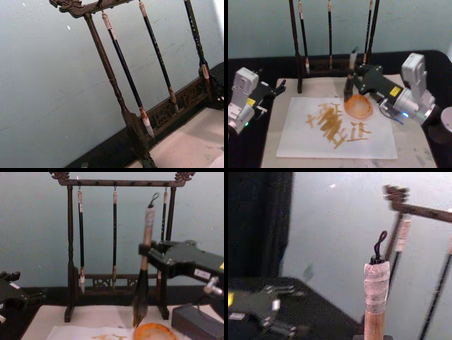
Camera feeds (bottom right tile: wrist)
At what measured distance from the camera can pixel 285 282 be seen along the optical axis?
0.90 metres

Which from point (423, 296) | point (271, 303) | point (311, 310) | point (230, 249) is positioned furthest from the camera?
point (230, 249)

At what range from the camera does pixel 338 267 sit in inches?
30.03

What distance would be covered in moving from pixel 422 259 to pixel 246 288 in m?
0.56

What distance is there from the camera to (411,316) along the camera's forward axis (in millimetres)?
546

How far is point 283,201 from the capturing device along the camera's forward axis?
985mm

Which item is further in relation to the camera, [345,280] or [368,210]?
[345,280]

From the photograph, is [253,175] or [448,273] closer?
[448,273]

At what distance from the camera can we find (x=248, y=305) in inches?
15.07

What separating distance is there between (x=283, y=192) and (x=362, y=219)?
0.44 metres

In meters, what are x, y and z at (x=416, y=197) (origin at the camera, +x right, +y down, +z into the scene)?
(0.181, -0.139, 0.547)

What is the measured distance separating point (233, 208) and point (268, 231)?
5.74 inches

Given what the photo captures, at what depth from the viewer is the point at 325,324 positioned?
2.066 ft

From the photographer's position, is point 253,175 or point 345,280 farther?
point 253,175

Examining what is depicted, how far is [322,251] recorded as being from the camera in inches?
32.81

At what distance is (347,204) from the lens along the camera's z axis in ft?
2.40

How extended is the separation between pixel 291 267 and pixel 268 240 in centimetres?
14.6

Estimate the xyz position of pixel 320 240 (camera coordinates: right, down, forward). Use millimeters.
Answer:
(-67, -54, 843)

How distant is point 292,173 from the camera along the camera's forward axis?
3.218ft

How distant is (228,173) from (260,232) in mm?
240

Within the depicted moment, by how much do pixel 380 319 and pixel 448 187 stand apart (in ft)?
1.46

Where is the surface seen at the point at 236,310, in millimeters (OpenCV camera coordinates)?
(-157, 84, 369)

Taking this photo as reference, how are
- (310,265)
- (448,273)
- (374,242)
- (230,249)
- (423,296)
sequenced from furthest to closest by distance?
(230,249)
(310,265)
(374,242)
(423,296)
(448,273)
